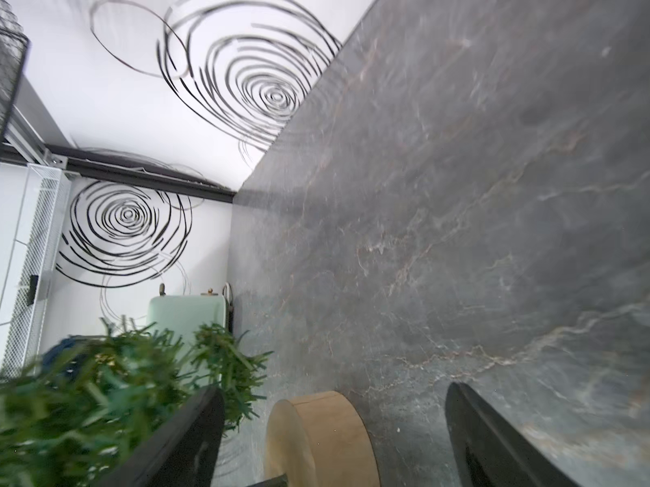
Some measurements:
Prompt: Depth estimate for the surface at (237, 311), please.
Response: Roughly 601 millimeters.

Prompt: Which is nearer to us in this shot, the surface at (347, 160) or the surface at (642, 77)?
Response: The surface at (642, 77) is closest.

Prompt: Depth of the surface at (427, 433) from the viewer?
Response: 163 millimeters.

Prompt: Is the surface at (213, 446) less than 200 millimeters away from where the picture was taken?
Response: yes

Prompt: From where this photo was taken, how far away is the surface at (263, 284)?
Response: That's 462 millimeters.

Prompt: How far off is the surface at (347, 160) from the surface at (427, 433)?
Response: It comes to 220 millimeters.

Prompt: the camera and the surface at (316, 434) more than 300 millimeters apart?
Response: no

